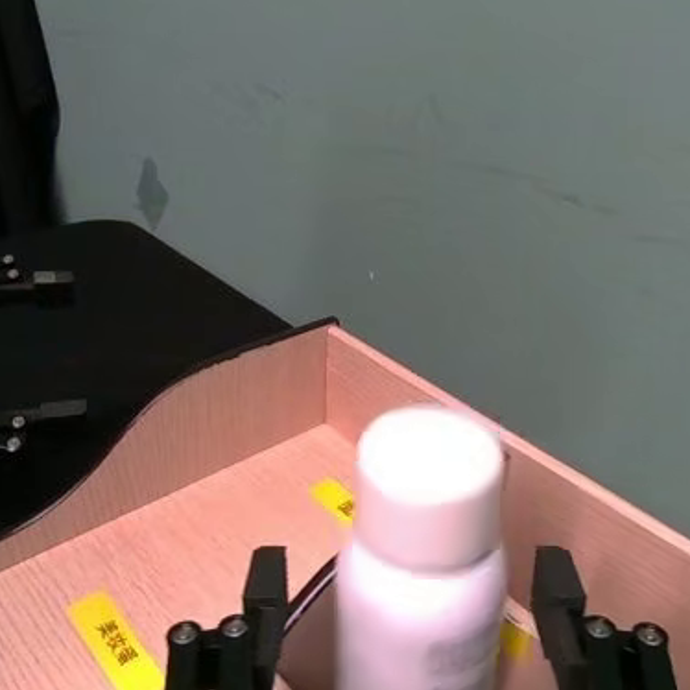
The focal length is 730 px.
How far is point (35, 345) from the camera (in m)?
0.56
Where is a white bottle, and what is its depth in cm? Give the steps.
Location: (421, 569)
Edges: (338, 566), (504, 564)
Size in pixels = √((504 - 338)² + (566 - 564)²) = 166 px
Actual size ≈ 4.2 cm
Distance = focal length × actual size / size in pixels = 730 × 4.2 / 166 = 18.5 cm
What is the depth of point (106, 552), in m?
0.28
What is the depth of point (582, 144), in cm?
36.5
